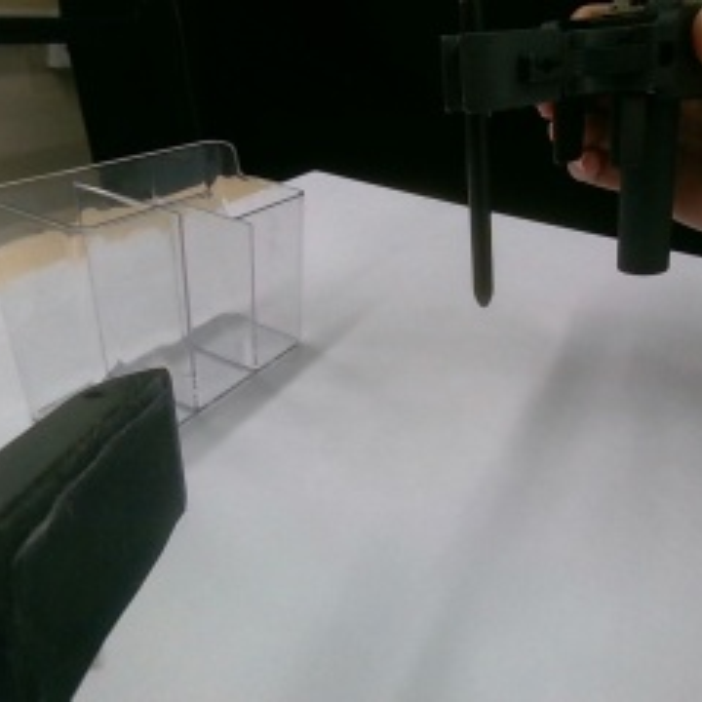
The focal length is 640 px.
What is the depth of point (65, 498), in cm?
6.6
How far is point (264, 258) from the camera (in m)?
0.297
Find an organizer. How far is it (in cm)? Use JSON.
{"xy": [144, 244], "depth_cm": 23.0}
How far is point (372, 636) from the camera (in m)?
0.201
